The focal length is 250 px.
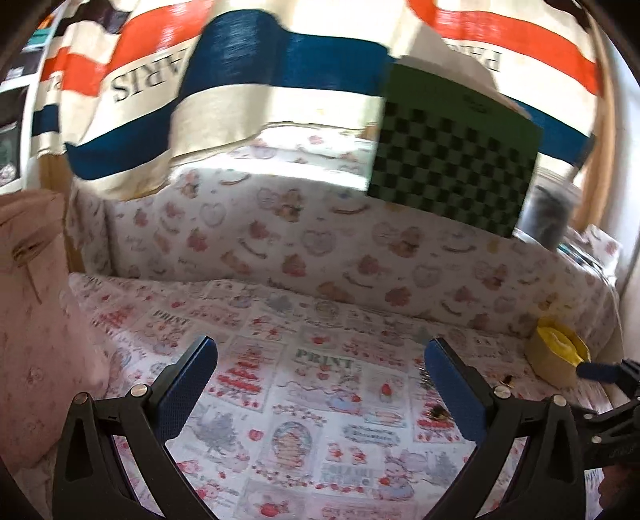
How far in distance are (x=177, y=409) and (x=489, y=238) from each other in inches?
11.85

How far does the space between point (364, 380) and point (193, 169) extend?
293 millimetres

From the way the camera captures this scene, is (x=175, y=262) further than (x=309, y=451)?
Yes

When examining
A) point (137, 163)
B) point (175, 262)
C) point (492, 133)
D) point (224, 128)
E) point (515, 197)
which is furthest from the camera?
point (175, 262)

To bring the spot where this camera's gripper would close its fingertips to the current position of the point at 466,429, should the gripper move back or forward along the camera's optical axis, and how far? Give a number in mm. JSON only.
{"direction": "back", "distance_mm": 72}

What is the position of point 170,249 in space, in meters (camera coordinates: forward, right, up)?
(0.297, -0.206, 0.025)

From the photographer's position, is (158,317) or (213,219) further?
(213,219)

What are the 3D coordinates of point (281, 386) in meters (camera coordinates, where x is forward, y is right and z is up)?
(0.178, -0.030, -0.095)

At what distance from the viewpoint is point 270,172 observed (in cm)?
24.5

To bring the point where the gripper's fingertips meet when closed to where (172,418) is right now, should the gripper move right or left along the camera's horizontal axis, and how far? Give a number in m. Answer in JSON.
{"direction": "left", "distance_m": 0.049}

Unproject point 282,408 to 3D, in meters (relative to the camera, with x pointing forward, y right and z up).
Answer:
(0.161, -0.027, -0.106)

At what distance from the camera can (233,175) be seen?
247 mm

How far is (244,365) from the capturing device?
0.193m

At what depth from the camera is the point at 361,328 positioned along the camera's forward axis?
0.256 metres

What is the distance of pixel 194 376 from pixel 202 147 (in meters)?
0.130

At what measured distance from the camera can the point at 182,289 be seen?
288 millimetres

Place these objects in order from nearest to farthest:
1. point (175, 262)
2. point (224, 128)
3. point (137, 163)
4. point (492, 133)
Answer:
point (224, 128)
point (492, 133)
point (137, 163)
point (175, 262)

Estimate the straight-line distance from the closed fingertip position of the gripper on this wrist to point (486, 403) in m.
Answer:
0.093

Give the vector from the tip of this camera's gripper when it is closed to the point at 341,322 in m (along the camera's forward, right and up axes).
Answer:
(0.129, 0.025, -0.025)

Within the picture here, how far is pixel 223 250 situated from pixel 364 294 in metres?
0.179

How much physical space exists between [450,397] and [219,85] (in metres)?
0.203

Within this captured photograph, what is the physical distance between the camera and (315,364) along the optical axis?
0.204 m

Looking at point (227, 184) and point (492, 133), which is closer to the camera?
point (492, 133)

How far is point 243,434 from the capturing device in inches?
5.38

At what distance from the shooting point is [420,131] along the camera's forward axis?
0.174 metres

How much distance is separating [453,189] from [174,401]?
24.5 centimetres

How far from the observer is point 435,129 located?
169 mm
